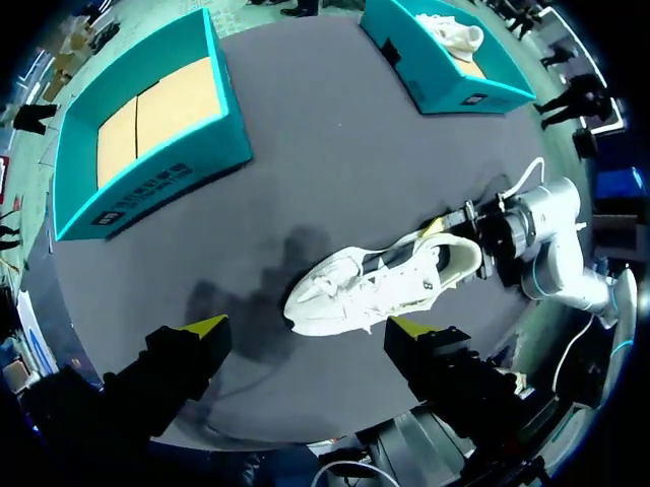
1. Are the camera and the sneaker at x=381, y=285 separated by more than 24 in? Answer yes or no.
no
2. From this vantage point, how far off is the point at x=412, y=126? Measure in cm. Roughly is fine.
33 cm
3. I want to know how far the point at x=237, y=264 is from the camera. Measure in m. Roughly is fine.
0.32 m
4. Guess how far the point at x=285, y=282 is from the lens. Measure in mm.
324 mm
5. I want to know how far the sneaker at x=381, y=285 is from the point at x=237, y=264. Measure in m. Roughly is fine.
0.21 m
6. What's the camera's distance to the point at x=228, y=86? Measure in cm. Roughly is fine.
18 cm
